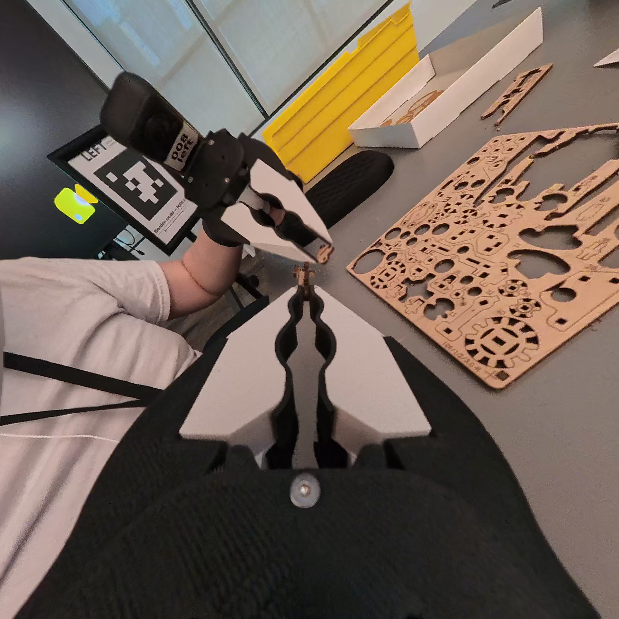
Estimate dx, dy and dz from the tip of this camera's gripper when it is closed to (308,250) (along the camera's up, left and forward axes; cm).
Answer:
(6.3, -0.1, 18.2)

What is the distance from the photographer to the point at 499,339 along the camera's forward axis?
0.133 metres

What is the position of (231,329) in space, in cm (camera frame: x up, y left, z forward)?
(-4.1, 16.5, 55.1)

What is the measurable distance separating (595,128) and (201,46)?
298.7 centimetres

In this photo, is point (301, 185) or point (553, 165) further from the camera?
point (301, 185)

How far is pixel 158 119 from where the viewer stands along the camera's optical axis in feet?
0.624

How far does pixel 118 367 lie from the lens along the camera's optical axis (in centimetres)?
29.2

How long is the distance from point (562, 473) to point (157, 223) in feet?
2.917

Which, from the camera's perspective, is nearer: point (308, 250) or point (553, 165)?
point (553, 165)

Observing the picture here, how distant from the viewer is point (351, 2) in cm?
213.7

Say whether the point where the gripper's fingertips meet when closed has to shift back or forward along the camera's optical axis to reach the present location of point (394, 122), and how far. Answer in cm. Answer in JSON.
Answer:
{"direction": "forward", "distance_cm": 26.3}

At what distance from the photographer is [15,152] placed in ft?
3.574

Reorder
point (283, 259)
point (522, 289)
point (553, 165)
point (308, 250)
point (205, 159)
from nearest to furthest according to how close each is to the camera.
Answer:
point (522, 289) < point (553, 165) < point (205, 159) < point (308, 250) < point (283, 259)

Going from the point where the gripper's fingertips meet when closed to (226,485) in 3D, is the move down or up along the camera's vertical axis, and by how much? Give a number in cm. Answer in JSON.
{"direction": "down", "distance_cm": 4.8}

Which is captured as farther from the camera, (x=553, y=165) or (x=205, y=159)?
(x=205, y=159)

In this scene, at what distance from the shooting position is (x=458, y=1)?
219.8 centimetres

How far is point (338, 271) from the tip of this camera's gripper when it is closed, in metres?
0.117

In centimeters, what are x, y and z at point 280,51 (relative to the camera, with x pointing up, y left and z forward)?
(219.8, 24.9, 221.4)

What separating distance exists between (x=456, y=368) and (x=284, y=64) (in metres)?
3.054

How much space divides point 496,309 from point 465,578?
0.444 feet

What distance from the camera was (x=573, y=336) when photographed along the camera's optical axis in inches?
4.59

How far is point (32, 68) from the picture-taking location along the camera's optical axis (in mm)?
969

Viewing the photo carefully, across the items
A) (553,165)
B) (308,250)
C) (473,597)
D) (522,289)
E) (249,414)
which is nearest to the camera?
(473,597)

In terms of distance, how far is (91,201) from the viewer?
4.085 feet

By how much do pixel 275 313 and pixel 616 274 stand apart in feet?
0.515

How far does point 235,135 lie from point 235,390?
3.004 m

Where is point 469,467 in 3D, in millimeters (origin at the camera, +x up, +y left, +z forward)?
(-35, -35, 57)
